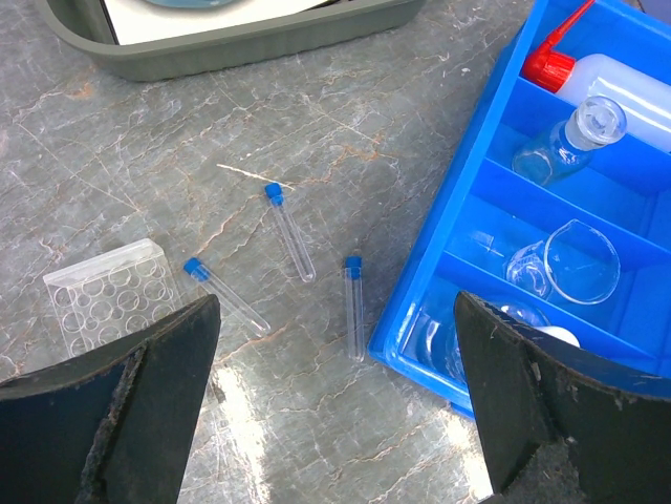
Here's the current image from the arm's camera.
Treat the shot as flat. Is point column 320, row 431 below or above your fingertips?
below

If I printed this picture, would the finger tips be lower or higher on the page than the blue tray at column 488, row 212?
lower

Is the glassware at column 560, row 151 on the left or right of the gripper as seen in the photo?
right

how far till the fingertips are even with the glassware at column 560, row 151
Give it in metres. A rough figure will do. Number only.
0.19

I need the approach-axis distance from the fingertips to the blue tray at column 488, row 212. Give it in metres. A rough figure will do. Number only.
0.18

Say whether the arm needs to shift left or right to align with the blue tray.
right

